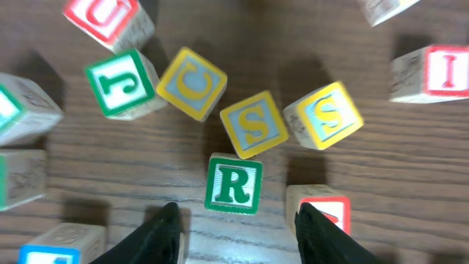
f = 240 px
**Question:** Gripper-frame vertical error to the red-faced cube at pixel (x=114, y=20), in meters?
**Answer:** The up/down offset of the red-faced cube at pixel (x=114, y=20) from the tool axis, in the gripper's own frame, is 0.070 m up.

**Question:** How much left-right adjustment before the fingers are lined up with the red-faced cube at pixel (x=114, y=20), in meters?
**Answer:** Roughly 0.065 m left for the red-faced cube at pixel (x=114, y=20).

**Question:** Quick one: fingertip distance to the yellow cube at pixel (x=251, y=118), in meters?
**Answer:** Around 0.056 m, I'd say.

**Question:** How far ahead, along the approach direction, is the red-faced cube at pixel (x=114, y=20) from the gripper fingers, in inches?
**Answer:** About 2.7 in along the axis.

